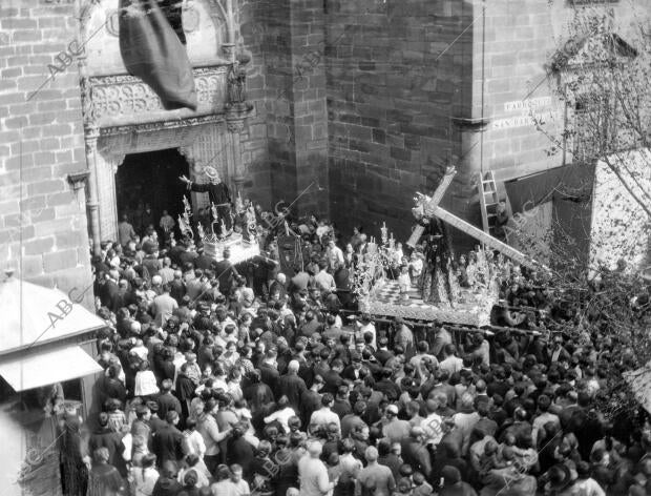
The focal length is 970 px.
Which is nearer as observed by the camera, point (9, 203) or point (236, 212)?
point (9, 203)

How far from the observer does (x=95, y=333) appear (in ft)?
40.7

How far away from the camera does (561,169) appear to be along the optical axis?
18375 mm

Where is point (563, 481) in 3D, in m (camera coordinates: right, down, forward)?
(2.12, 2.08, 8.68)

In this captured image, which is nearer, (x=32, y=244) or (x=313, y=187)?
(x=32, y=244)

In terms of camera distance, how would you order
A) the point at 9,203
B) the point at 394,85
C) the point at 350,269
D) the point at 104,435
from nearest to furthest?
the point at 104,435
the point at 9,203
the point at 350,269
the point at 394,85

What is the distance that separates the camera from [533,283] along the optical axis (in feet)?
46.4

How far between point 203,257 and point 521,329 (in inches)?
237

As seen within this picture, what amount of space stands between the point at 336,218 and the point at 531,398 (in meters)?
11.4

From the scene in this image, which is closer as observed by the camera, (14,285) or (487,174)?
(14,285)

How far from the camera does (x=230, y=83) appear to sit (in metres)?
19.7

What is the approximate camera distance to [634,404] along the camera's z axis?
980 cm

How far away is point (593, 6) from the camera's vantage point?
59.7 ft

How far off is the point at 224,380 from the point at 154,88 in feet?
29.4

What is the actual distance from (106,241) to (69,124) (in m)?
5.37

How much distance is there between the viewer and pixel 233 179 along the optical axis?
66.6 ft

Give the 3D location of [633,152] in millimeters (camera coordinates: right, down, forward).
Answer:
(5391, -1662, 17047)

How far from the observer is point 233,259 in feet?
56.1

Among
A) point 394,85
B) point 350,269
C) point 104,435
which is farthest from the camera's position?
point 394,85

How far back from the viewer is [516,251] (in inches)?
565

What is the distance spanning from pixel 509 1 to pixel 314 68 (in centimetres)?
460

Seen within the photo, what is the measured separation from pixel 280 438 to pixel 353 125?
1151 centimetres

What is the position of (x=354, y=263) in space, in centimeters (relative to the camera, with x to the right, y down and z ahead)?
(50, 26, 1678)
